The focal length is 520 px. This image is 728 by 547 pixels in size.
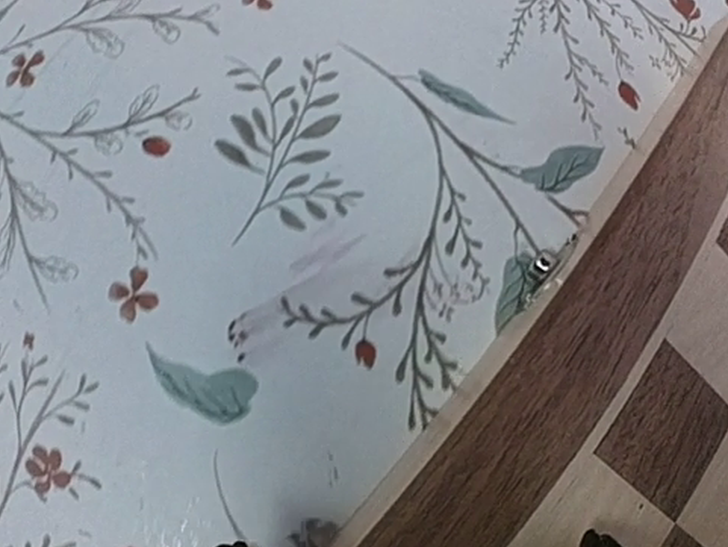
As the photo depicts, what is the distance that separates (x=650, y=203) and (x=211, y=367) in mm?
115

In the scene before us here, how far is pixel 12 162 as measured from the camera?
117 mm

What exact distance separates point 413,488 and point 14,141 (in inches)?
5.41

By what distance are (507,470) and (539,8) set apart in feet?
0.435

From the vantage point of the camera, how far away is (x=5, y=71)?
12.3 centimetres

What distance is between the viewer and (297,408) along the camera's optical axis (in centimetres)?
11.2

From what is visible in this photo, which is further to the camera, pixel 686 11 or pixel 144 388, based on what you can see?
pixel 686 11

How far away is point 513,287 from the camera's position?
0.121 meters

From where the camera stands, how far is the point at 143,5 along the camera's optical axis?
12.9 cm

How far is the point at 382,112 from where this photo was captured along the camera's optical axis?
127 mm

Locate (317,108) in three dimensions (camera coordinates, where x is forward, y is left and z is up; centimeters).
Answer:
(12.6, 1.2, 4.2)

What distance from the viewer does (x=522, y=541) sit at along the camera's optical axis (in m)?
0.101

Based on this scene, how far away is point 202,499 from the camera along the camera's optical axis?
0.348 feet

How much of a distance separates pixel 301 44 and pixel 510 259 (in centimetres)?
7.9

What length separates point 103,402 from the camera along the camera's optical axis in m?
0.108

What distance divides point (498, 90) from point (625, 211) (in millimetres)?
47

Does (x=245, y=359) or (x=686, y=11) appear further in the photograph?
(x=686, y=11)

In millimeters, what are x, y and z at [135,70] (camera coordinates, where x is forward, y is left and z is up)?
(125, 63, 55)

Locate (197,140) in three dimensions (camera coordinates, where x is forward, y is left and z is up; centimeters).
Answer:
(12.2, 4.2, 3.3)

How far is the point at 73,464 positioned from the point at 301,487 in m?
0.056
